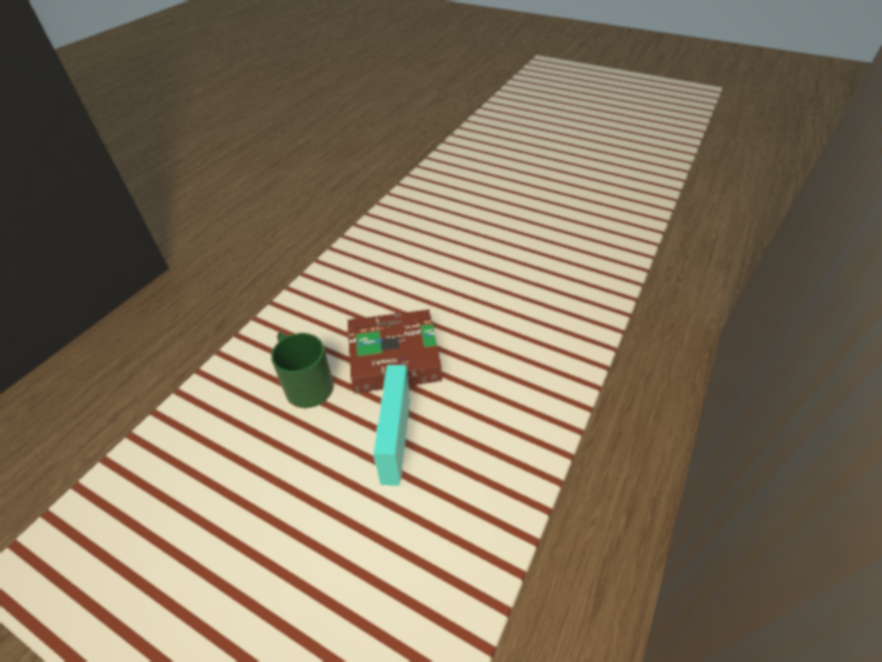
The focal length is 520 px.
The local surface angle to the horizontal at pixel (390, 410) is 0 deg.
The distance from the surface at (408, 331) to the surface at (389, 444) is 220mm.
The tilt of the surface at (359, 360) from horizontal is 0 deg.
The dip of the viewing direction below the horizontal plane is 47 deg.
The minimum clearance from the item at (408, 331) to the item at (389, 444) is 20mm.
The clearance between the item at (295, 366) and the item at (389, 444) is 88mm.
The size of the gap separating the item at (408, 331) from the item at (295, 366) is 28mm.
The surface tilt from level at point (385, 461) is 90 deg.
